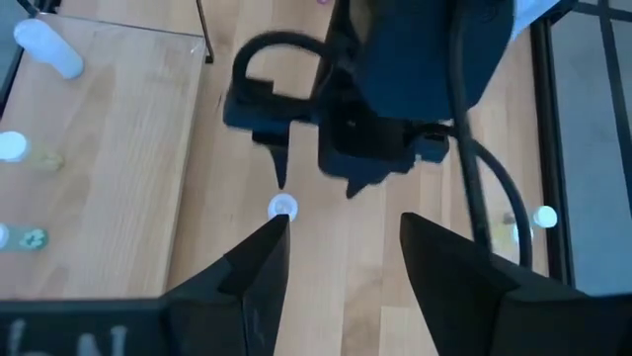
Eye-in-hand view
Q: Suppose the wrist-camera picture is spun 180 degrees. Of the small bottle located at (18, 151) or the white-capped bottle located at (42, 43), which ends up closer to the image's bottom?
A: The white-capped bottle
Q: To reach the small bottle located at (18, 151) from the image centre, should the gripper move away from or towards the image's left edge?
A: Towards
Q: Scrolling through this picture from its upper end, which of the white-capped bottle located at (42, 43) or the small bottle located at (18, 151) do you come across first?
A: The white-capped bottle
